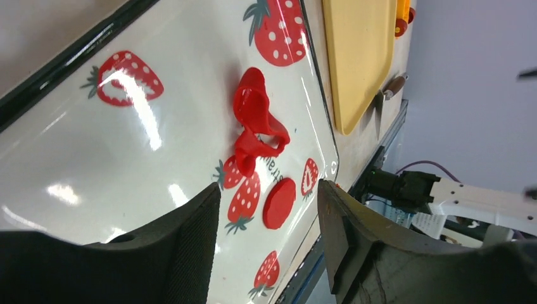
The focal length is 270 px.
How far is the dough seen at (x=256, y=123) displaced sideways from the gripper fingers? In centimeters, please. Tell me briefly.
Should be 1.3 centimeters to the left.
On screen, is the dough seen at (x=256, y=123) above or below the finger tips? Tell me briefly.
In the frame, the dough seen at (x=256, y=123) is above the finger tips.
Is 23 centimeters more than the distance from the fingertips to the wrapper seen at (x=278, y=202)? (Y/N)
Y.
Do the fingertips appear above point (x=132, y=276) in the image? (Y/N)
Y.
